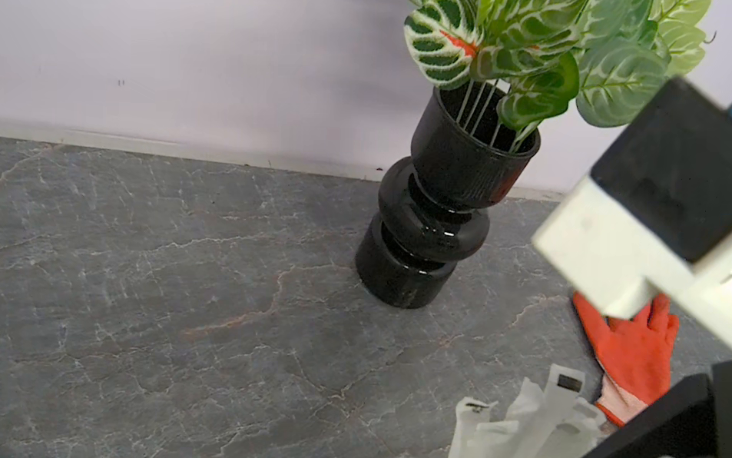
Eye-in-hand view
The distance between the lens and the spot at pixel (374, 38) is 0.535 m.
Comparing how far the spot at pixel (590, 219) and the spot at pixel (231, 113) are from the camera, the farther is the spot at pixel (231, 113).
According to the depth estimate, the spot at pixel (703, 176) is 0.107 m from the camera.
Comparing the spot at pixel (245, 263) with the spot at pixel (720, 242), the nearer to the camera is the spot at pixel (720, 242).
